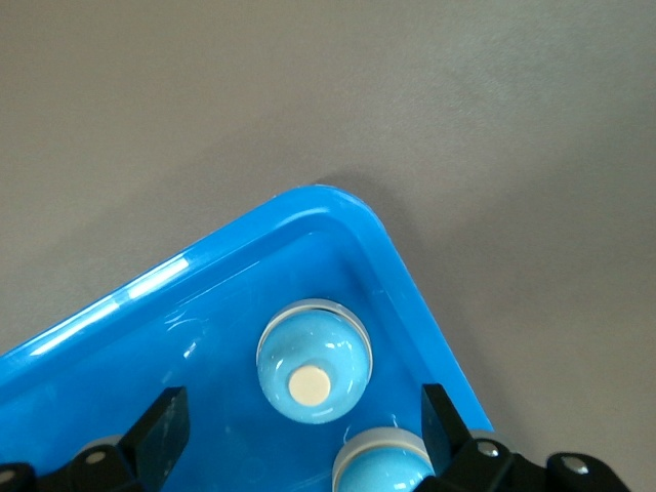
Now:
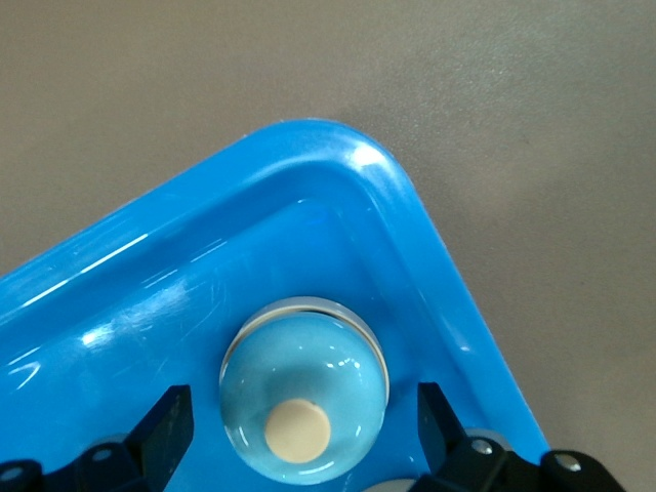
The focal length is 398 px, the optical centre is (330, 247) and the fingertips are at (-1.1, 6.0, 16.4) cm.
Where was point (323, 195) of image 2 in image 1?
[325, 231]
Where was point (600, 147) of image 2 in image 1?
[523, 193]
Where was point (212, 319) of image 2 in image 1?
[250, 313]
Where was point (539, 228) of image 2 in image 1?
[480, 250]
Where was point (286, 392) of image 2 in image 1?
[301, 362]
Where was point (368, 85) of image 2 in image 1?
[356, 151]
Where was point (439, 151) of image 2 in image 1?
[408, 196]
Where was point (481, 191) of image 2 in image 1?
[438, 224]
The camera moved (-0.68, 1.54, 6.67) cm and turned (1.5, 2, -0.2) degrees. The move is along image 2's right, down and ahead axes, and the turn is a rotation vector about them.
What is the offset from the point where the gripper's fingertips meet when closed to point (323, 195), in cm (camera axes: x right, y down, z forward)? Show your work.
In image 1: (325, 231)
Lens distortion: small
With the camera's turn undone = (325, 231) rotated by (-1.5, -2, 0.2) degrees = (311, 241)
Shift in y = 241 - 195 = 46 px
Pixels from centre = 241 - 247 = -6 px
Depth = (focal length * move down - pixels from centre * move ahead) / shift = (398 * 1.54 - (-6) * 6.67) / 46 = (612.92 - (-40.02)) / 46 = 652.94 / 46 = 14.2 cm
Right of the camera = (x - centre x) * depth / focal length = (323 - 330) * 14.2 / 398 = -0.2 cm
Down from the camera = (y - centre y) * depth / focal length = (195 - 247) * 14.2 / 398 = -1.9 cm
From the fingertips = (right, down, depth) - fingertips = (-0.2, -1.9, 14.2) - (-1.1, 6.0, 16.4) = (0.9, -7.9, -2.2) cm
Would closing now pinch that exact spot? no
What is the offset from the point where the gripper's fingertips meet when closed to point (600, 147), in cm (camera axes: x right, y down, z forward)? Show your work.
In image 1: (523, 193)
Lens distortion: small
With the camera's turn undone = (523, 193) rotated by (-1.5, -2, 0.2) degrees = (506, 205)
Shift in x = 506 - 600 = -94 px
Pixels from centre = 506 - 330 = 176 px
Depth = (focal length * move right - pixels from centre * move ahead) / shift = (398 * (-0.68) - 176 * 6.67) / (-94) = (-270.64 - 1173.92) / (-94) = -1444.56 / (-94) = 15.4 cm
Right of the camera = (x - centre x) * depth / focal length = (600 - 330) * 15.4 / 398 = 10.4 cm
Down from the camera = (y - centre y) * depth / focal length = (147 - 247) * 15.4 / 398 = -3.9 cm
From the fingertips = (right, down, depth) - fingertips = (10.4, -3.9, 15.4) - (-1.1, 6.0, 16.4) = (11.5, -9.9, -1.0) cm
Would closing now pinch that exact spot? no
